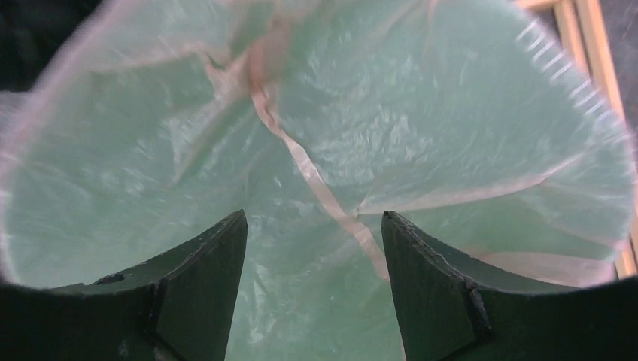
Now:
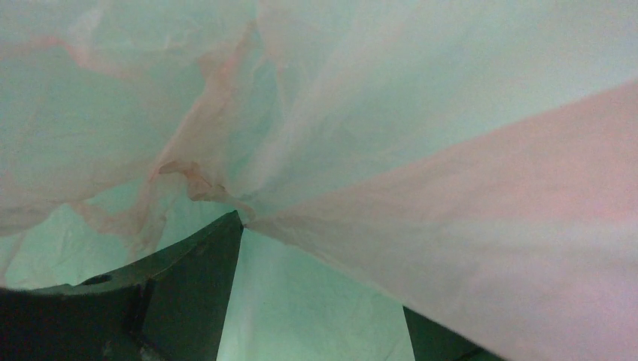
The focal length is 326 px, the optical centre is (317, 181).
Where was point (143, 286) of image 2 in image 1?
on the gripper
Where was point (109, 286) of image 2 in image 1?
on the gripper
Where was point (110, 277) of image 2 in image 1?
on the gripper
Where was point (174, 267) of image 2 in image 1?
on the gripper
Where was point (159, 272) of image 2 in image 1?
on the gripper
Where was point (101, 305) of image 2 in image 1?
on the gripper
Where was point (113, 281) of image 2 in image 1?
on the gripper
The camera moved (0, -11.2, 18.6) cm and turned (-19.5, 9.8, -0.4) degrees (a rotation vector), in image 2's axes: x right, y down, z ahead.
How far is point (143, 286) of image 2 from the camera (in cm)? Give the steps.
In image 1: it moves with the camera, so can't triangulate
Depth ≈ 6.8 cm
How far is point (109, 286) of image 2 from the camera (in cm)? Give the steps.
In image 1: it moves with the camera, so can't triangulate
Depth ≈ 6.5 cm
